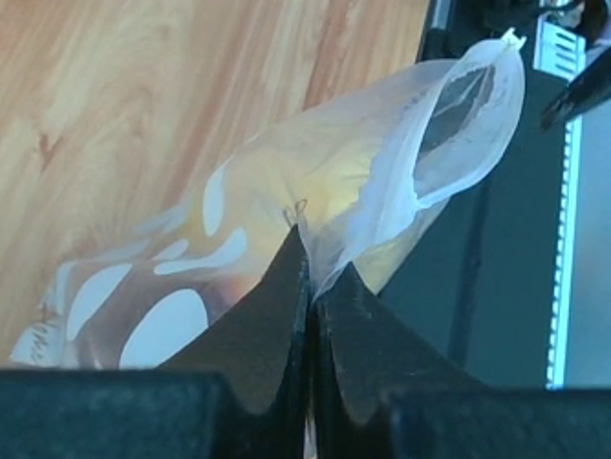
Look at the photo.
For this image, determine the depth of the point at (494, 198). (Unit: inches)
18.9 in

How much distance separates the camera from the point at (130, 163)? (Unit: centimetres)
42.0 cm

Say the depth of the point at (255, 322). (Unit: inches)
3.9 in

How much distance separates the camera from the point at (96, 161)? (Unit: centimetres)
41.5 cm

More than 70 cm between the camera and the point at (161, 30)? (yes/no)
No

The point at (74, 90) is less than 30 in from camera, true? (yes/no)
Yes

